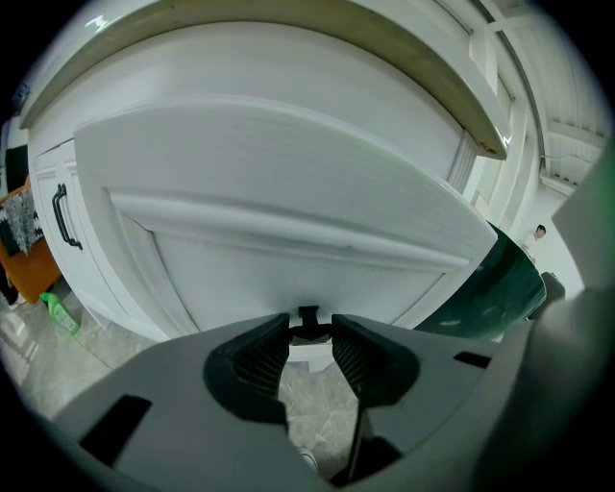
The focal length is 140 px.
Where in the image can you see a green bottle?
(61,311)

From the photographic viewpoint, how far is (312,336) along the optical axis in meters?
0.093

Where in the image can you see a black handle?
(59, 216)

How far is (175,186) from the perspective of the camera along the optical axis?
46 mm

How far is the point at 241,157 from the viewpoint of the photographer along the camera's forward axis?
0.046m
